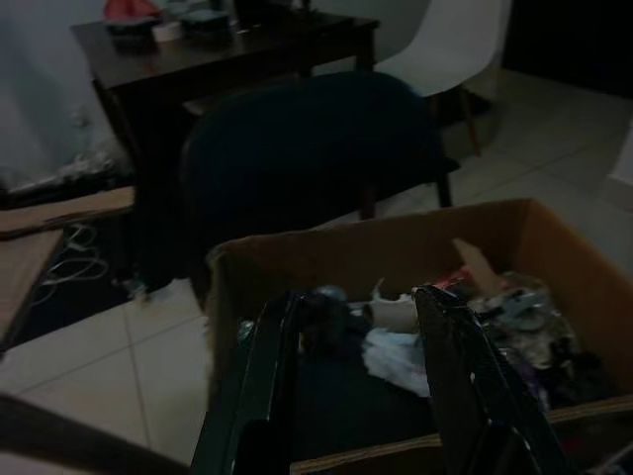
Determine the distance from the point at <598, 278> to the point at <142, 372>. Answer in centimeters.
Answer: 100.7
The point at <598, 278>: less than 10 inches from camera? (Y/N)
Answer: N.
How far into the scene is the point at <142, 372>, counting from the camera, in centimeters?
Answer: 103.8
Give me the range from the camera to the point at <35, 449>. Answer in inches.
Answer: 16.5
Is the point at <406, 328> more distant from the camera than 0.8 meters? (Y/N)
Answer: N.
